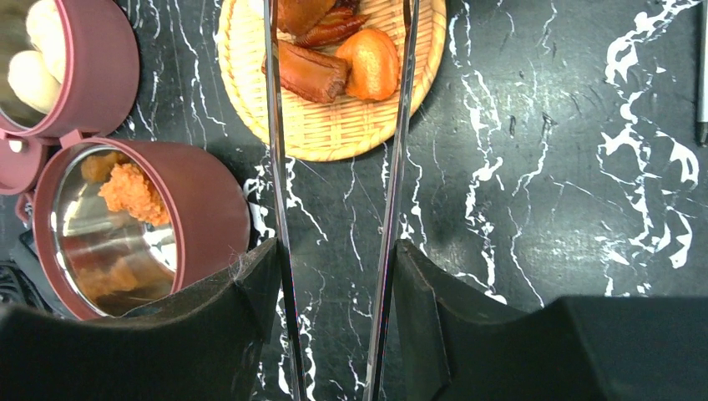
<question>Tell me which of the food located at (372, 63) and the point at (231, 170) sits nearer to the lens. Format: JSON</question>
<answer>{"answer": "food located at (372, 63)"}</answer>
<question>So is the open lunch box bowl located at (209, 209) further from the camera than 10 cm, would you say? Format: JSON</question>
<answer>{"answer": true}</answer>
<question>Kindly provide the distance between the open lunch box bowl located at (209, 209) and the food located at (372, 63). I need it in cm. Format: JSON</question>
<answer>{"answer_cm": 15.5}</answer>
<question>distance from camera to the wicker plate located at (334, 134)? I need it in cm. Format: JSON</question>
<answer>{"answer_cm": 27.4}</answer>
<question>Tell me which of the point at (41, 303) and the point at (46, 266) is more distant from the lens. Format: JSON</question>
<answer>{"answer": "point at (41, 303)"}</answer>
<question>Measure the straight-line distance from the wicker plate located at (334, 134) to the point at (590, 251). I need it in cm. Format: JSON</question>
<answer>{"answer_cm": 19.7}</answer>
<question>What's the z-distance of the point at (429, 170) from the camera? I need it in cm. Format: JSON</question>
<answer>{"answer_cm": 27.1}</answer>
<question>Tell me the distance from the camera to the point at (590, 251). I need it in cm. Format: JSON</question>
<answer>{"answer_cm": 24.4}</answer>
